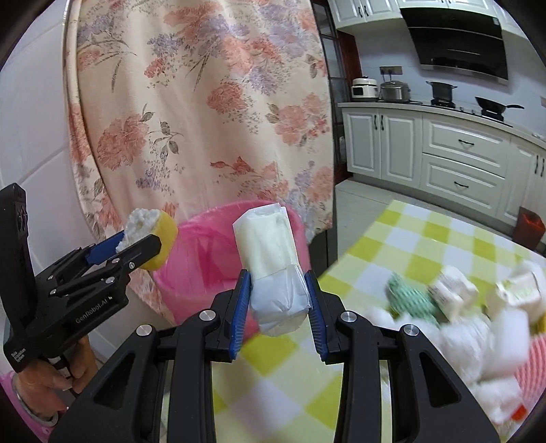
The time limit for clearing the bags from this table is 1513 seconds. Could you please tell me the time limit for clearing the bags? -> 1513 seconds
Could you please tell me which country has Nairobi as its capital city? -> Nairobi is the capital city of Kenya.
The table seen at (403, 245) is how far from the camera? Tell me briefly. -> Roughly 31.6 centimeters.
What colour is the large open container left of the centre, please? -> The container is pink.
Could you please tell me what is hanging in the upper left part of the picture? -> A floral curtain
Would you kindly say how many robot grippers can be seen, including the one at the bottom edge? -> There are two robot grippers.
